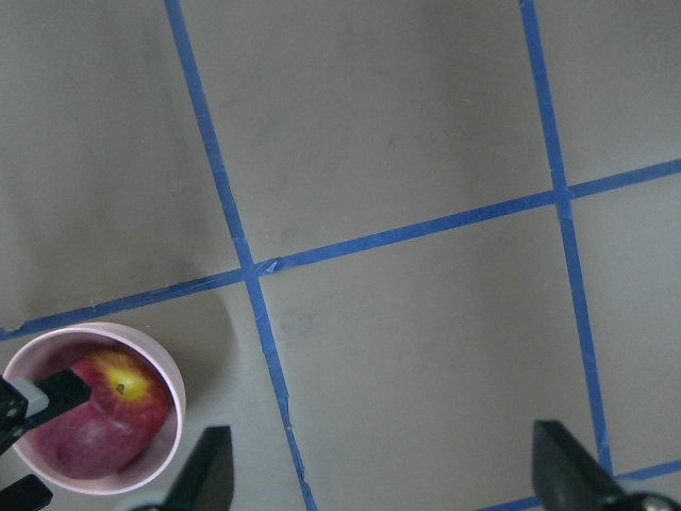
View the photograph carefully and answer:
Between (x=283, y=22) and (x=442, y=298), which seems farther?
(x=442, y=298)

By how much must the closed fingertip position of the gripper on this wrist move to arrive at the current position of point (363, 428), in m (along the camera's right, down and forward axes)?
(0.005, 0.076, 0.225)

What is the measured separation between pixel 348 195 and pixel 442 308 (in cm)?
11.0

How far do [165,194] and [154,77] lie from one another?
80 millimetres

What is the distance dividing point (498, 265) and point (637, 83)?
160 mm

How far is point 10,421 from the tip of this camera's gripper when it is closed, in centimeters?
18.8

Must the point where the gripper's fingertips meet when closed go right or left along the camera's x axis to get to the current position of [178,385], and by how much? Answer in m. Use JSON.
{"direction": "left", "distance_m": 0.125}

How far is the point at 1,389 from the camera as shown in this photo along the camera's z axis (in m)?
0.23

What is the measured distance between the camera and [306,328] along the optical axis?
14.63 inches

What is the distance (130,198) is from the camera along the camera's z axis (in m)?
0.35

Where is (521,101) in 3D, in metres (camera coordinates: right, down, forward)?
(0.127, -0.110, 0.348)

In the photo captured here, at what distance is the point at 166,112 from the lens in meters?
0.34

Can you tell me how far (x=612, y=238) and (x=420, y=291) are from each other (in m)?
0.15

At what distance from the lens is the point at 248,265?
14.30 inches

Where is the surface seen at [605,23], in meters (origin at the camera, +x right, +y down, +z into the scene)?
(0.183, -0.161, 0.340)

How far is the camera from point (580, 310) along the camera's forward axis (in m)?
0.37

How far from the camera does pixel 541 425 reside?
14.1cm

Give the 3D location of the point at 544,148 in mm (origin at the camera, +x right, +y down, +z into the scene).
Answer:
(145, -78, 354)

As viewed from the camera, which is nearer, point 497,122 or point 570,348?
point 497,122

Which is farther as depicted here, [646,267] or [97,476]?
[646,267]

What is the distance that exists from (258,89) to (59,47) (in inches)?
5.44

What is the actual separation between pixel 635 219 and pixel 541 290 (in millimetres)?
86

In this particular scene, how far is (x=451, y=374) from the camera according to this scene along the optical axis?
1.244 feet

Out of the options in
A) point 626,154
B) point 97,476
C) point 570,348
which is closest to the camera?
point 97,476

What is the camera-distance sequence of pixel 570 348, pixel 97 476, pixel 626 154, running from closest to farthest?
pixel 97 476 < pixel 626 154 < pixel 570 348

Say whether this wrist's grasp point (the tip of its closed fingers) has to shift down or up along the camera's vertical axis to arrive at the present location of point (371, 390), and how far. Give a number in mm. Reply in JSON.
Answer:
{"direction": "down", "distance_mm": 44}

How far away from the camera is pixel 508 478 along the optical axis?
1.297 ft
